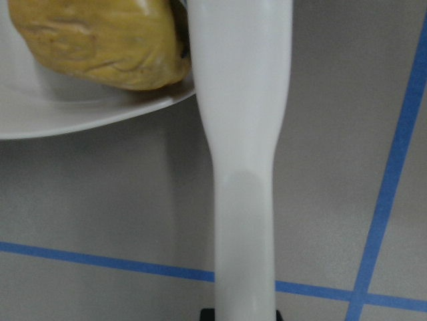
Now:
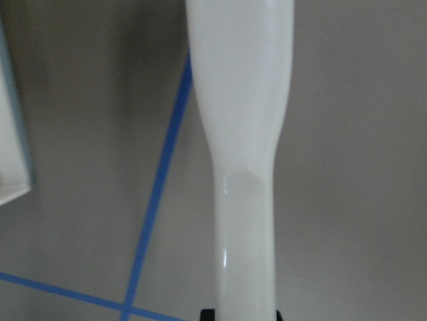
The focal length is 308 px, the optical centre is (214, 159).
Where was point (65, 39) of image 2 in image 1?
out of view
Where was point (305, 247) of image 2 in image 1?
out of view
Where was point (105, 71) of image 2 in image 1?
out of view
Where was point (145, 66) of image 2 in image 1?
out of view
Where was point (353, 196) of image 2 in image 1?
out of view
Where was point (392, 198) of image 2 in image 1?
out of view
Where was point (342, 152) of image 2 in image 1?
out of view
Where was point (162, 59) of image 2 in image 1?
out of view
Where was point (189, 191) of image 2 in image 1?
out of view
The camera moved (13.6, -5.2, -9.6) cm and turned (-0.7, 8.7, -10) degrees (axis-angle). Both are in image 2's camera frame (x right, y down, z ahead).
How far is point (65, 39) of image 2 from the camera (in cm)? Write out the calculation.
In image 1: out of view, so can't triangulate
Depth by eye ≈ 25.1 cm
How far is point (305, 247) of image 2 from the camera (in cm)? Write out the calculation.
In image 1: out of view, so can't triangulate
Depth by eye ≈ 30.4 cm
